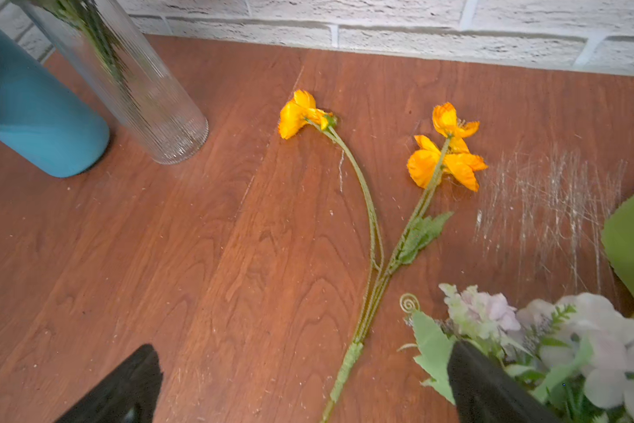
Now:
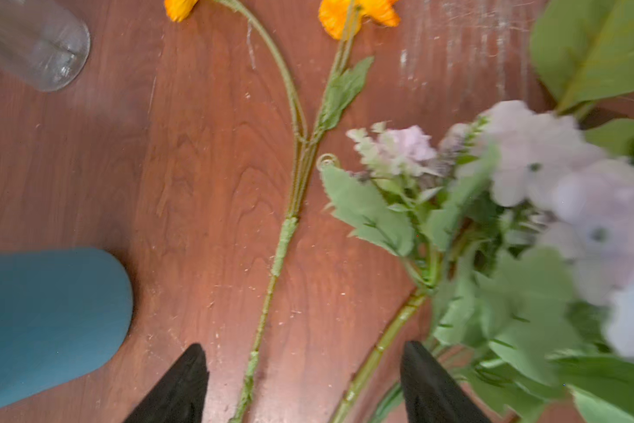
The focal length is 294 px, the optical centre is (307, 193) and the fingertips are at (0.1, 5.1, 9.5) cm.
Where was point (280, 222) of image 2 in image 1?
[344, 343]
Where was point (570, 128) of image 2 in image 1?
out of view
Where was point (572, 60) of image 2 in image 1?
out of view
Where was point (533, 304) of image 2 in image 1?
out of view
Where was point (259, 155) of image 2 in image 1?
[333, 270]
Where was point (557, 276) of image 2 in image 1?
out of view
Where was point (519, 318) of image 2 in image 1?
out of view
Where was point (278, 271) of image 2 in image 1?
[336, 397]
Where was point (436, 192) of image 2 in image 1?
[525, 370]
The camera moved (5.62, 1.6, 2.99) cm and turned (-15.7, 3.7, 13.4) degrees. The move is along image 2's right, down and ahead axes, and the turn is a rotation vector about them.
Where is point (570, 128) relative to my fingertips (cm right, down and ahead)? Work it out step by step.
Match in image 1: out of view, so can't triangulate
Estimated depth ≈ 14.1 cm
Right of the camera ≈ 12.7 cm
Down from the camera ≈ -2.9 cm
From the fingertips = (right, down, depth) − fingertips = (12.7, -2.9, 14.1) − (0.1, 5.1, 9.5) = (12.6, -8.0, 4.6) cm
Between the fingers? no
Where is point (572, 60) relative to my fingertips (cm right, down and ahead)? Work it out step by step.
Match in image 1: out of view, so can't triangulate
Estimated depth ≈ 19.3 cm
Right of the camera ≈ 17.5 cm
Down from the camera ≈ -8.1 cm
From the fingertips = (right, down, depth) − fingertips = (17.5, -8.1, 19.3) − (0.1, 5.1, 9.5) = (17.4, -13.2, 9.8) cm
Between the fingers? no
